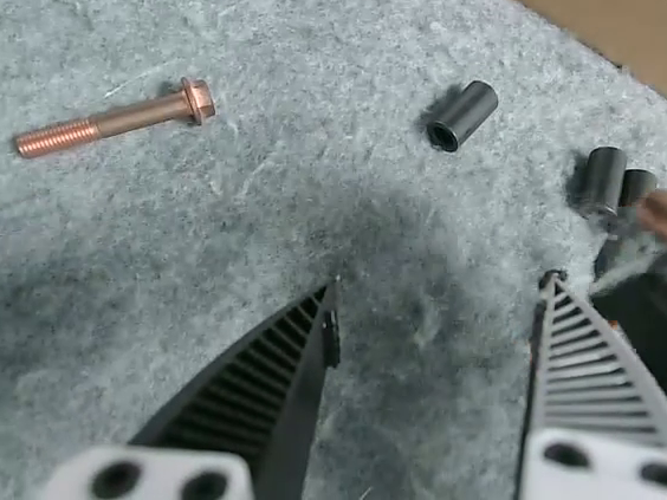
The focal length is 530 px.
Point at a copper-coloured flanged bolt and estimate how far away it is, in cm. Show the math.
Position in the image: (194, 101)
Endpoints: (30, 158), (210, 95)
Size in the image = sqrt((210 - 30)^2 + (158 - 95)^2) = 191 px
Physical size: about 7.3 cm
Distance from the camera = focal length * physical size / size in the image = 530 * 7.3 / 191 = 20.3 cm
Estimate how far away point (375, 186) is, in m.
0.24
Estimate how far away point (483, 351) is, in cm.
22.9
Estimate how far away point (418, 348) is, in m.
0.22
